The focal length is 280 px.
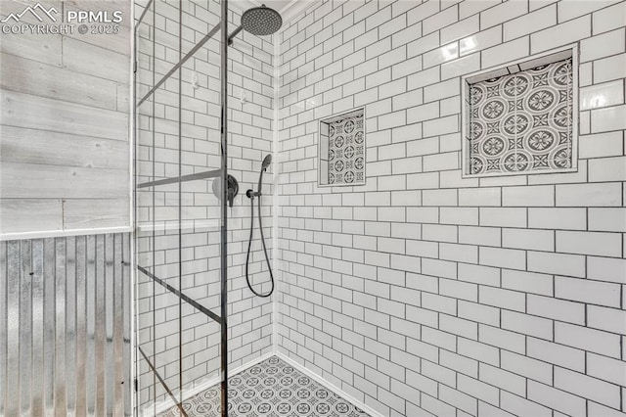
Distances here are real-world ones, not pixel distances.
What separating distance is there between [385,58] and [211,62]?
1.09 meters

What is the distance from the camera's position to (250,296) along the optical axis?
2350 millimetres

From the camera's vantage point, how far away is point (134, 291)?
1733mm

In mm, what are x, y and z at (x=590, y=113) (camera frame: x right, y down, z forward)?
(1108, -381, 1131)

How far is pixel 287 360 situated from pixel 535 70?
8.41 feet

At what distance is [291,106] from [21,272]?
1.99 metres

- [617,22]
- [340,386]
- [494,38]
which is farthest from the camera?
[340,386]

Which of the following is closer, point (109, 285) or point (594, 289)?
point (594, 289)

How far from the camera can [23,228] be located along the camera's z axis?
138cm

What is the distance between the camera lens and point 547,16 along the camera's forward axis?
1.22 m

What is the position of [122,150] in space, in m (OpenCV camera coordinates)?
(-1.15, -0.35, 1.71)

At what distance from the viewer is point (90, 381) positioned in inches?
61.9

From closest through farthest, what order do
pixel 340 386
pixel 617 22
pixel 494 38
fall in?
pixel 617 22
pixel 494 38
pixel 340 386

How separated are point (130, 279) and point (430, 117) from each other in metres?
2.00

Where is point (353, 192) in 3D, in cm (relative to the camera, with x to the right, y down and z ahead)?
(28, -11, 196)

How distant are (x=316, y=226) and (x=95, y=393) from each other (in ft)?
5.44

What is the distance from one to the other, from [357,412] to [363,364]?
0.31m

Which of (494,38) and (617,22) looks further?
(494,38)

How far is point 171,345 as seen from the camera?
148 cm

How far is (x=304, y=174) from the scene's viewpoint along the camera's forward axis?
2.29 meters

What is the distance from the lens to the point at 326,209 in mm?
2143

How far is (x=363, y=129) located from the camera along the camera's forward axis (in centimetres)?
195

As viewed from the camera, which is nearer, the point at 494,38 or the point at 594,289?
the point at 594,289
